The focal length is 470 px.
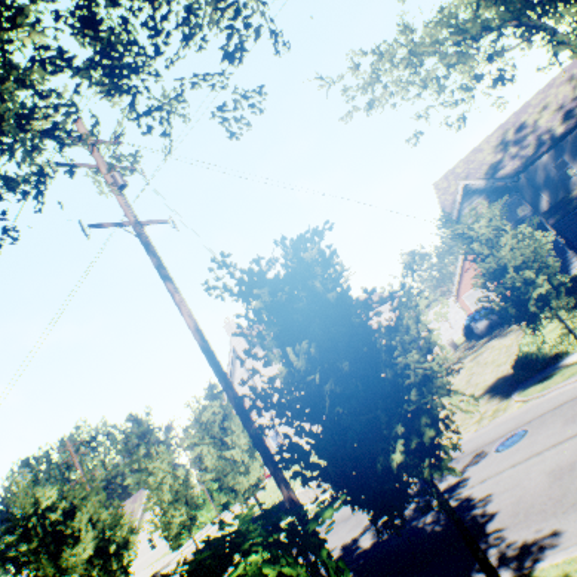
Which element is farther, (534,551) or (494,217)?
(494,217)

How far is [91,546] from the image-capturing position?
571 inches

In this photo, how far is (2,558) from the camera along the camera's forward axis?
14625 millimetres

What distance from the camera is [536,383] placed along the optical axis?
56.7 ft

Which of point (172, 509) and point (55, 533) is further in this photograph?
point (172, 509)

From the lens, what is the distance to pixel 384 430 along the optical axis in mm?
6658

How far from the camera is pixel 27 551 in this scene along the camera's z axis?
47.3 ft

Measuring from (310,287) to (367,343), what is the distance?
1.36 m

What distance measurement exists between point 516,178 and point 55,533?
95.9 ft

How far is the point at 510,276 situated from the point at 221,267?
11.1m

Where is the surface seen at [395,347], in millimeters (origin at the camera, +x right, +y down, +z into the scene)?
(1447, 741, 6492)

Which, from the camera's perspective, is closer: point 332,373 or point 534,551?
point 332,373

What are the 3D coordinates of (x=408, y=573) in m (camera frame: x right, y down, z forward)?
(2.55, 5.83, 10.81)

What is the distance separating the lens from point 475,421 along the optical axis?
18.4m

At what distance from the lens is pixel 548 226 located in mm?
29696

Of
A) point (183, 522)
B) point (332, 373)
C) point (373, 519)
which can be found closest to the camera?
point (332, 373)

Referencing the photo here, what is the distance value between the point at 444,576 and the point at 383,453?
468 centimetres

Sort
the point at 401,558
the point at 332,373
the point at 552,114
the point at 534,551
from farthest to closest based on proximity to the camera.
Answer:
the point at 552,114, the point at 401,558, the point at 534,551, the point at 332,373

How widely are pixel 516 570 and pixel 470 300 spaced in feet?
155

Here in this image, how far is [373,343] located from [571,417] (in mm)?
8894

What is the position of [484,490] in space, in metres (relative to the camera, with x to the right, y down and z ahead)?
(4.71, 4.69, 12.00)

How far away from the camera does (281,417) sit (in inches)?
291

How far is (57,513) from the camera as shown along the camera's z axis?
14.7 meters
